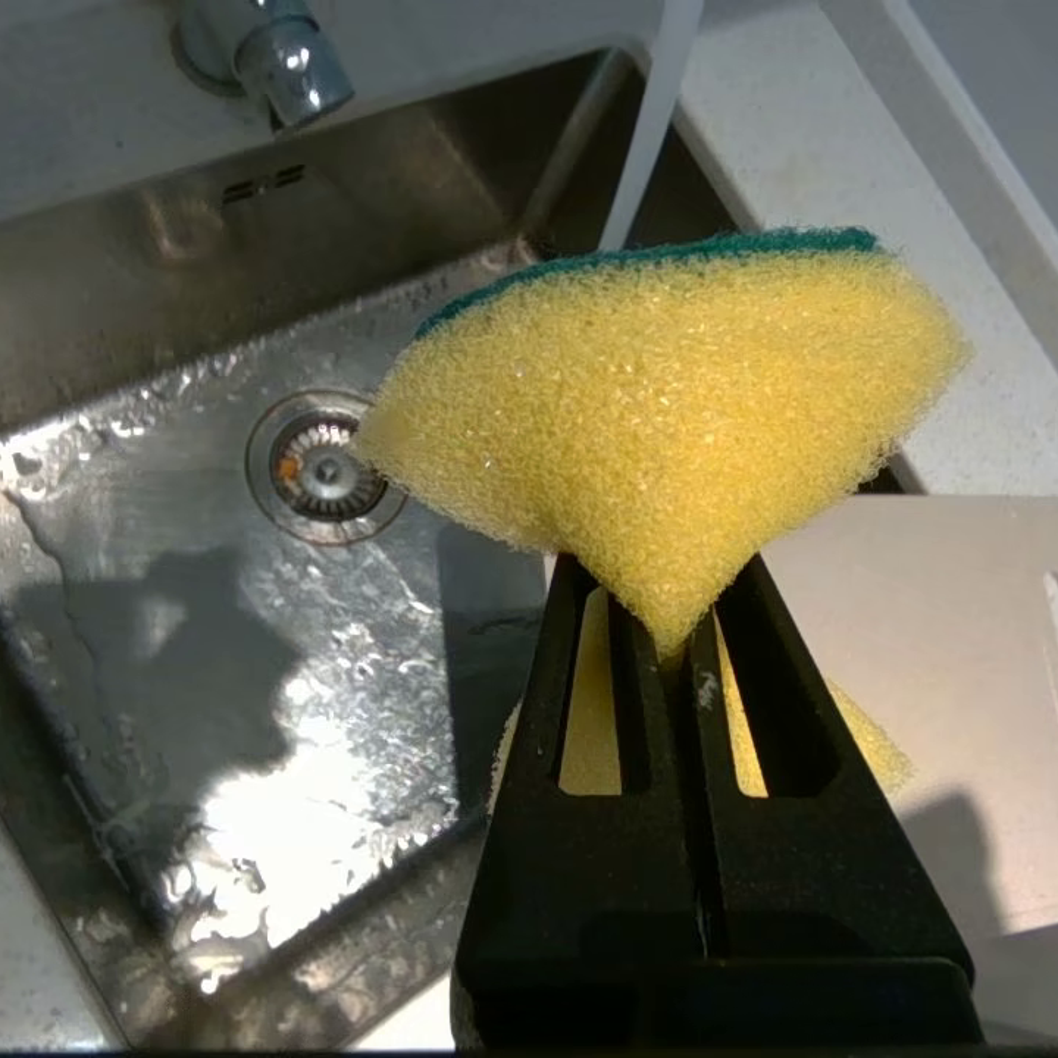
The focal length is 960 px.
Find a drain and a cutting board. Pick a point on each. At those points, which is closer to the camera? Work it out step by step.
Drain: at (328, 497), depth ≈ 64.5 cm
Cutting board: at (916, 575), depth ≈ 52.9 cm
Comparison: 52.9 < 64.5
Closer to the camera: cutting board
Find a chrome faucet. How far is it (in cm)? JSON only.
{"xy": [256, 53], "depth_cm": 36.6}
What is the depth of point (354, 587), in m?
0.637
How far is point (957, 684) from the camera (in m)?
0.520
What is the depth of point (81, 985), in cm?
36.6
